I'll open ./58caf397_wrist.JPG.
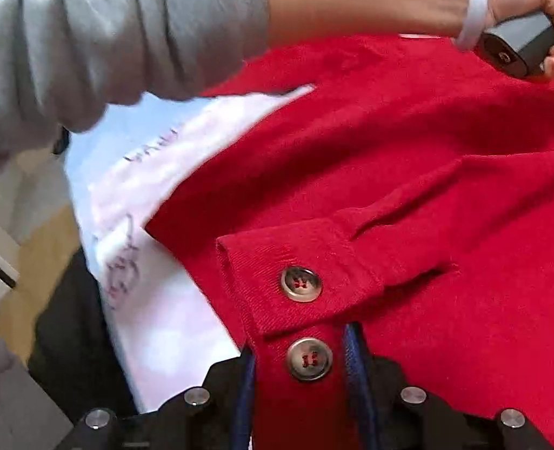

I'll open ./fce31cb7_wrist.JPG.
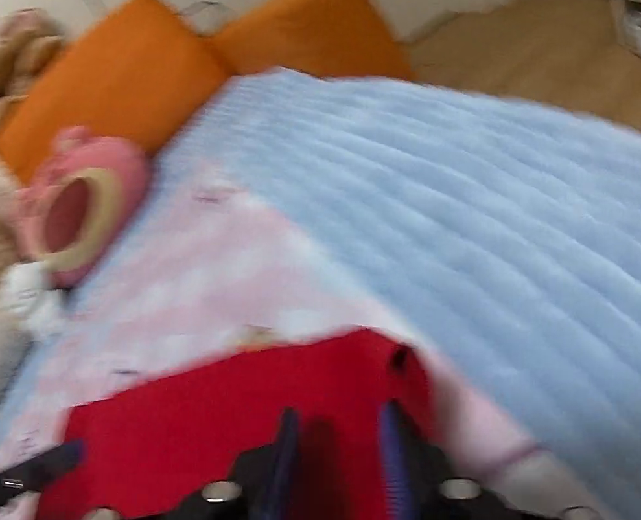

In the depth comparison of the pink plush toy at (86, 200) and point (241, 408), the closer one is point (241, 408).
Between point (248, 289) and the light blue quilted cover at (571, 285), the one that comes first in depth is the light blue quilted cover at (571, 285).
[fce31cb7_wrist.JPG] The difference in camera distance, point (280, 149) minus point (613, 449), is three hundred twenty millimetres.
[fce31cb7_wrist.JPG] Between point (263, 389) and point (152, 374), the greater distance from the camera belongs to point (152, 374).
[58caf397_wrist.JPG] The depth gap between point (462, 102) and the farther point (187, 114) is two hundred seventy-nine millimetres.
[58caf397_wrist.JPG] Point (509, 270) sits one hundred sixty-eight millimetres from the camera.
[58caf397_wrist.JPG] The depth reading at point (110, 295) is three hundred two millimetres.
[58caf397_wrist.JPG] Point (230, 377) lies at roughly eighty-eight millimetres from the camera.
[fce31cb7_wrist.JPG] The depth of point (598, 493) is ninety-eight millimetres.
